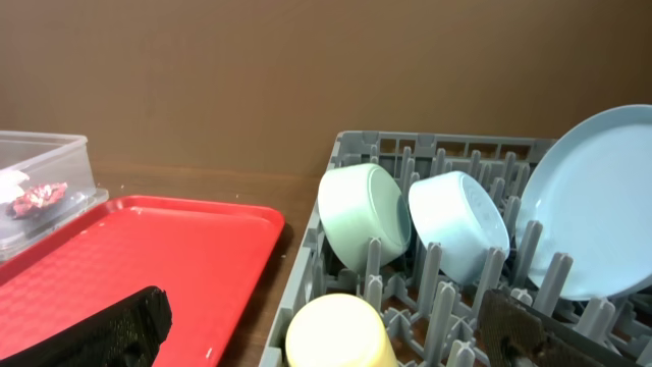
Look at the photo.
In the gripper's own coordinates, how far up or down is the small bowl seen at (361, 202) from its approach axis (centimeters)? Down: 7.2 centimeters
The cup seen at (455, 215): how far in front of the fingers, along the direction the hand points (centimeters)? 18.9 centimeters
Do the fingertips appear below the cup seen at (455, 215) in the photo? Yes
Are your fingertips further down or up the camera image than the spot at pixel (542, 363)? Up
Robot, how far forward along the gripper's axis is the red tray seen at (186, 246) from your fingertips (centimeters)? 28.9 centimeters
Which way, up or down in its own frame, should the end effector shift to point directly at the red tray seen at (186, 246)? Down
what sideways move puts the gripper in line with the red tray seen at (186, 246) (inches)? Left: 7.2 inches
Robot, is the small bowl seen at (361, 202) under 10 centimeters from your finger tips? No
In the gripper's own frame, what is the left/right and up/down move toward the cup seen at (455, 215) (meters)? Right: 0.120 meters; down: 0.081 meters
